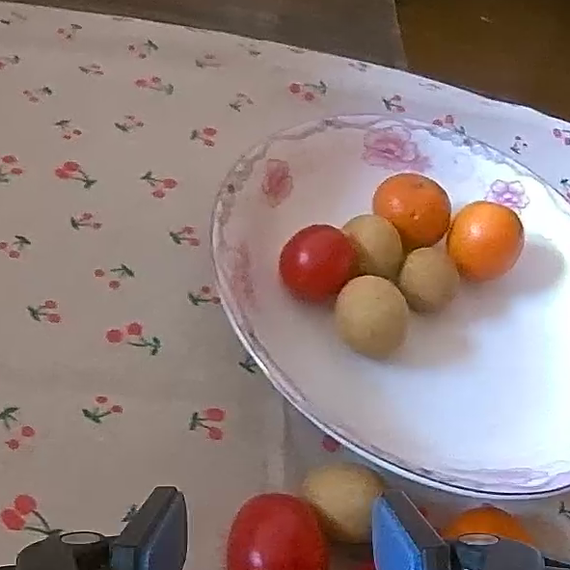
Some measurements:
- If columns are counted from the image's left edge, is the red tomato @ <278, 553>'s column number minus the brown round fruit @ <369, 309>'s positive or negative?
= negative
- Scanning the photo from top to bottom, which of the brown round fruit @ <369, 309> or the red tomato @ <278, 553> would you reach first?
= the brown round fruit
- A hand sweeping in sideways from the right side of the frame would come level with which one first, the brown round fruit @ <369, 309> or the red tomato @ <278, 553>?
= the brown round fruit
